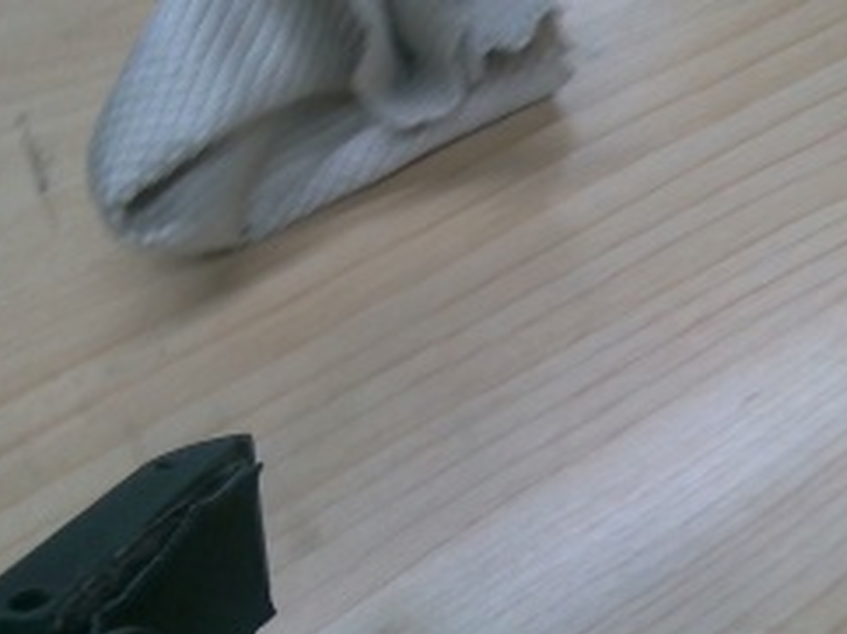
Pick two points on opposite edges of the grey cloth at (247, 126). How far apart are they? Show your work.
Actual size ≈ 7.9 cm
Edges: (99, 126), (477, 126)
Apparent size = 477 - 99 = 378 px
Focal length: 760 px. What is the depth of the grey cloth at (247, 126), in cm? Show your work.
Depth = focal length * actual size / apparent size = 760 * 7.9 / 378 = 15.9 cm
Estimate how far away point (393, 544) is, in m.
0.13
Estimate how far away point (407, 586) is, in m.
0.13
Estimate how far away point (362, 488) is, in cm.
13.9
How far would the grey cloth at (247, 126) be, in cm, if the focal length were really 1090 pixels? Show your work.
Depth = focal length * actual size / apparent size = 1090 * 7.9 / 378 = 22.8 cm
